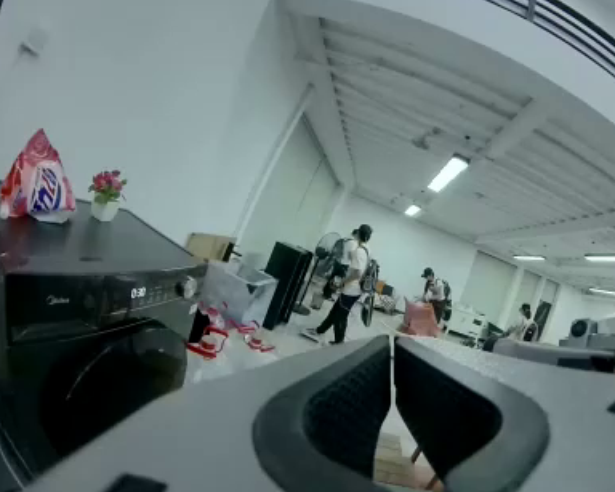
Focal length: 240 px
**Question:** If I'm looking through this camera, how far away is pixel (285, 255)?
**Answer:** 301.1 centimeters

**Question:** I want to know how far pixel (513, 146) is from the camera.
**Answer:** 167.6 centimeters

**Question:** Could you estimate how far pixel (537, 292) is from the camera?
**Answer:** 395.9 centimeters

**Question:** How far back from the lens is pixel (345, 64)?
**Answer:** 198.7 centimeters

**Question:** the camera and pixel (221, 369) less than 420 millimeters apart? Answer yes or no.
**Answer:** no

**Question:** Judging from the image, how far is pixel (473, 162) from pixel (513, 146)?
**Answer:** 52.1 centimeters

